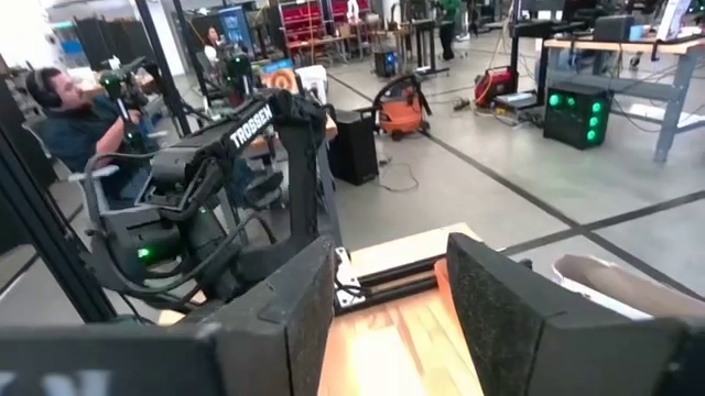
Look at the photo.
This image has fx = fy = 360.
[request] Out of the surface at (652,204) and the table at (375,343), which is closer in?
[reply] The table at (375,343).
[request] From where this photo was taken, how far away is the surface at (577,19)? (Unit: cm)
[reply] Approx. 330.1 cm.
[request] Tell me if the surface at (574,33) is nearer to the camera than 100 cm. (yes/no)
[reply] No.
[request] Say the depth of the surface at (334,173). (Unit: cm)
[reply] Approx. 325.8 cm.
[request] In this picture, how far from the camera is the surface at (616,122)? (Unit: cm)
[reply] Approx. 345.3 cm.
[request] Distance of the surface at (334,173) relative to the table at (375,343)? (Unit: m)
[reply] Approx. 2.672 m.
